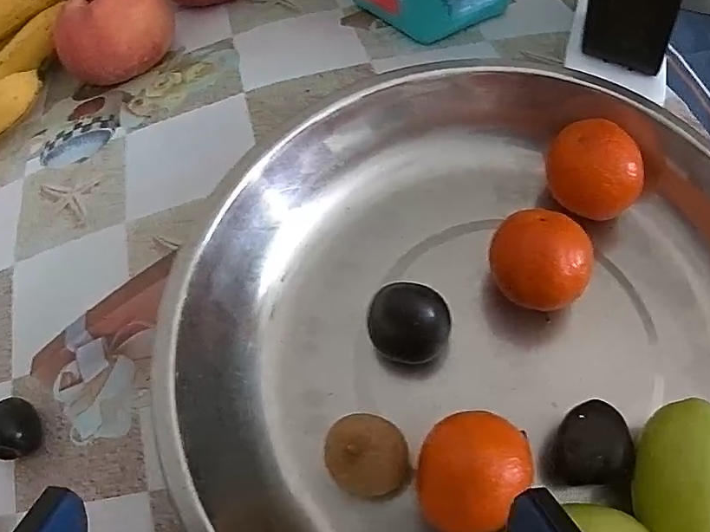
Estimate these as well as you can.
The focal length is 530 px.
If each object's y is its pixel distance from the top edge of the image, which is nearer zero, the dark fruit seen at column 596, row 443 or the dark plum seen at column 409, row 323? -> The dark plum
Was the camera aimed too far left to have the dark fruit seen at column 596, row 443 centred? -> Yes
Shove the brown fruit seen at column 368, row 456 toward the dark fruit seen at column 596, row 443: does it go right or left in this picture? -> Right
